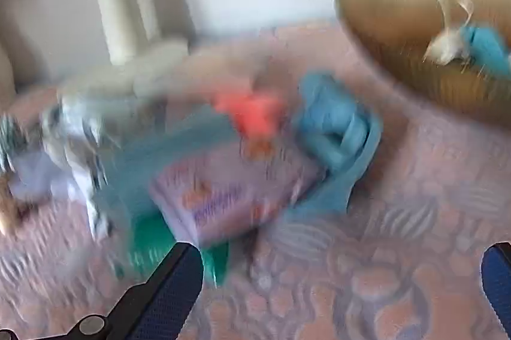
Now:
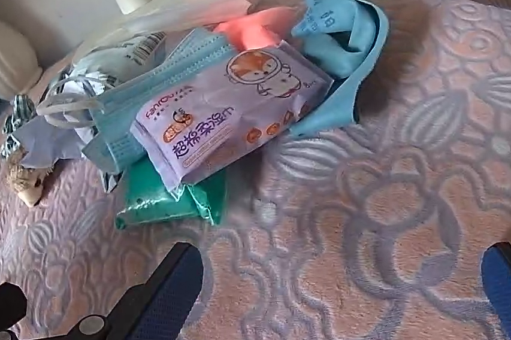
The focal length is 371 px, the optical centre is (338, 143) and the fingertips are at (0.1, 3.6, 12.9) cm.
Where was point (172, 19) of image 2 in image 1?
[177, 88]
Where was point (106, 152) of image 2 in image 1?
[116, 204]
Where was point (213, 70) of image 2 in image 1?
[226, 150]
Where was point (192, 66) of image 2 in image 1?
[201, 140]
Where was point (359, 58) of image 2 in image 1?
[350, 159]
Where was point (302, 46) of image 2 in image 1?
[297, 139]
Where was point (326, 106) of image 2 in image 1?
[318, 197]
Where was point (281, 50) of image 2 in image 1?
[281, 140]
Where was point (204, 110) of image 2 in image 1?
[221, 186]
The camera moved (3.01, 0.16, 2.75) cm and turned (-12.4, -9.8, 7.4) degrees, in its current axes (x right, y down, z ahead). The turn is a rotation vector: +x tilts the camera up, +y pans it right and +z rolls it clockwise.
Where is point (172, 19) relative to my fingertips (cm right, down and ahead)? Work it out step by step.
In image 1: (177, 88)
Lens distortion: too large to triangulate
Estimated depth ≈ 21.2 cm
Right of the camera ≈ -10.7 cm
Down from the camera ≈ -8.0 cm
From the fingertips = (right, down, depth) - fingertips = (-10.7, -8.0, 21.2) - (0.1, 3.6, 12.9) = (-10.8, -11.6, 8.3) cm
Is that point where the fingertips would close? no
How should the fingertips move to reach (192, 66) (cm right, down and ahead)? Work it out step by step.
In image 1: (201, 140)
Lens distortion: significant, but it mostly cancels in the depth
Corrected for the turn = (201, 140) rotated by (12.4, 9.8, -7.4) degrees = (263, 74)
Disparity in x = 263 - 192 = 71 px
Pixels from centre = 263 - 338 = -75 px
Depth = (focal length * move right - pixels from centre * move ahead) / disparity = (371 * 3.01 - (-75) * 2.75) / 71 = (1116.71 - (-206.25)) / 71 = 1322.96 / 71 = 18.6 cm
Right of the camera ≈ -7.9 cm
Down from the camera ≈ -4.2 cm
From the fingertips = (right, down, depth) - fingertips = (-7.9, -4.2, 18.6) - (0.1, 3.6, 12.9) = (-8.0, -7.8, 5.7) cm
Is that point where the fingertips would close? no
